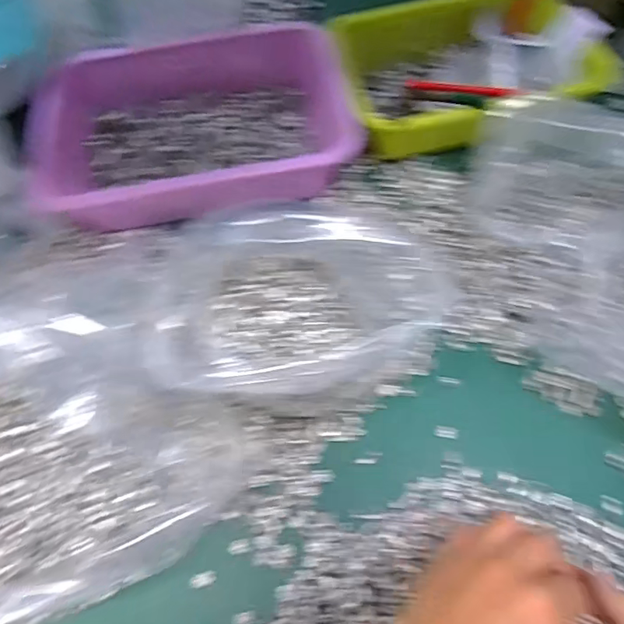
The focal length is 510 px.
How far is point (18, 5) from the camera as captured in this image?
522mm

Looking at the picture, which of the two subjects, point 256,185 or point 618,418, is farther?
point 256,185

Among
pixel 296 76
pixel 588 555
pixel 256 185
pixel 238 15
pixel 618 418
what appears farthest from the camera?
pixel 238 15

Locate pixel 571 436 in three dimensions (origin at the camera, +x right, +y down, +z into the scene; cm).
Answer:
(20.4, 9.8, 40.4)

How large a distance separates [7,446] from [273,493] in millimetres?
186

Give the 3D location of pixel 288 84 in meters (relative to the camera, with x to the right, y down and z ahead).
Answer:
(-0.028, -0.268, 0.605)

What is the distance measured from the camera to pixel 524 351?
434 mm

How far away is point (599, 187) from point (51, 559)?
19.57 inches

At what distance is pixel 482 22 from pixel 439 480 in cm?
53.0

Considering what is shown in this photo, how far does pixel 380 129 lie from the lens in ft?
1.695

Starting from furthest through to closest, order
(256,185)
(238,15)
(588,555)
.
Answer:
(238,15) → (256,185) → (588,555)

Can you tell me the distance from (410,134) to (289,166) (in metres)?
0.129

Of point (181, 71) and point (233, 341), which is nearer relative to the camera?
point (233, 341)

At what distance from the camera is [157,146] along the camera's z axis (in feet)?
1.811

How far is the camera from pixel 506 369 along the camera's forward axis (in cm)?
43.2

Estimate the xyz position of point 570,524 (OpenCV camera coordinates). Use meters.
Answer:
(0.183, 0.150, 0.364)

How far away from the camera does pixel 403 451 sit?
15.65 inches

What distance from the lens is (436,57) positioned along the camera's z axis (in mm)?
614

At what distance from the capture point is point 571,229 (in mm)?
445

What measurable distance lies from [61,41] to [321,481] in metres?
0.542

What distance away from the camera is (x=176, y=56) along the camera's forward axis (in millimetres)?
580

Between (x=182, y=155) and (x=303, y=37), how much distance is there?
7.35 inches

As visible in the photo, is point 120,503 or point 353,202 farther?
point 353,202
